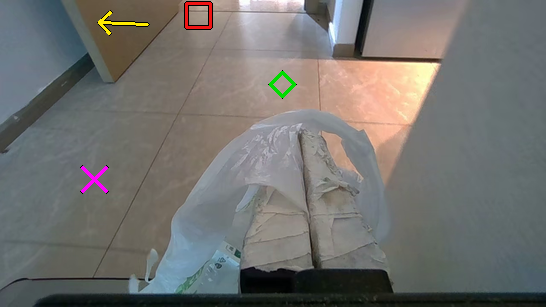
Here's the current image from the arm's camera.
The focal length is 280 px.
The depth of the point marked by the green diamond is 1.34 meters.
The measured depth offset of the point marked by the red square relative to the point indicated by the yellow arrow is 0.76 meters.
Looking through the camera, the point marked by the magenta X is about 0.94 meters away.
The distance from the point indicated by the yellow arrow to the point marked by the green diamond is 0.87 meters.
